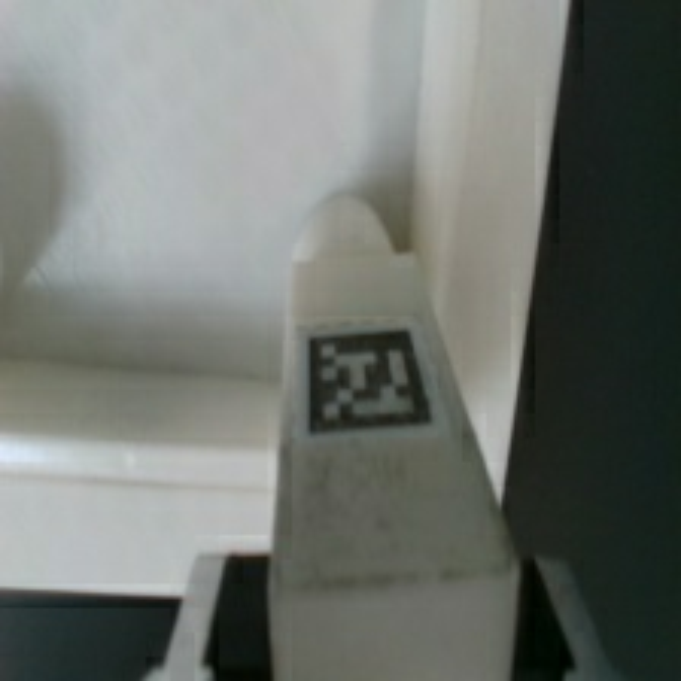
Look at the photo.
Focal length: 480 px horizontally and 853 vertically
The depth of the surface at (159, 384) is 5.7 inches.
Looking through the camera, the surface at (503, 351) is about 4.9 inches away.
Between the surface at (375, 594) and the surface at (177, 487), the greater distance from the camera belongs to the surface at (177, 487).
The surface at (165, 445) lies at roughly 5.0 inches from the camera.
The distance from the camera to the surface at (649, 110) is 5.6 inches.
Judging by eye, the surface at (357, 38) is 5.1 inches from the camera.
